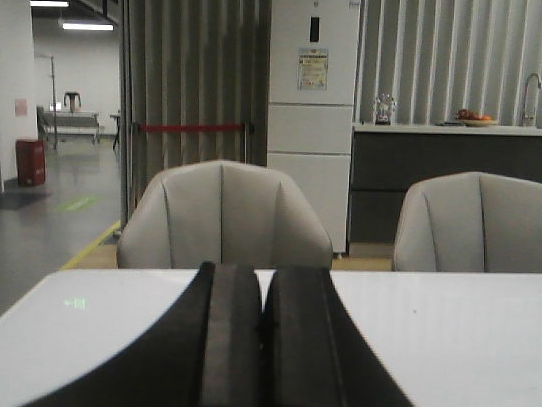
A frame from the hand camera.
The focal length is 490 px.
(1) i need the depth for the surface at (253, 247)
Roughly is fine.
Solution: Approx. 119 cm.
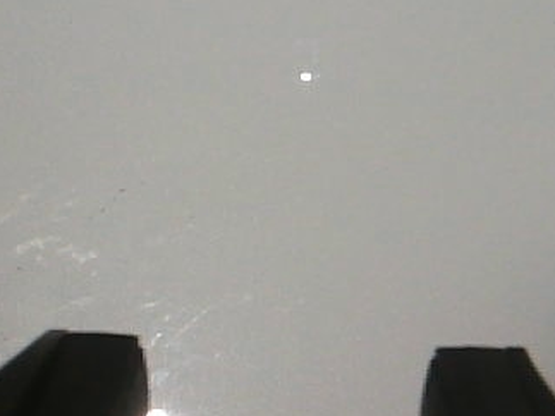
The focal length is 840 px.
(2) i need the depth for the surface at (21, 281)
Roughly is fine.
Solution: Approx. 42 cm.
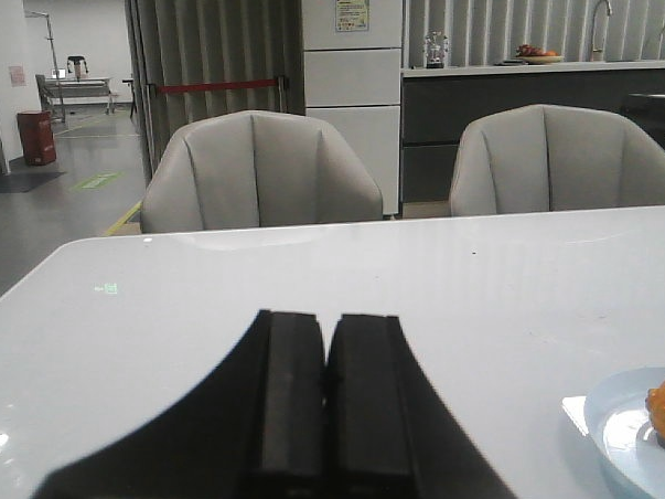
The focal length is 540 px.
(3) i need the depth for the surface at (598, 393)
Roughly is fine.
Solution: Approx. 43 cm.
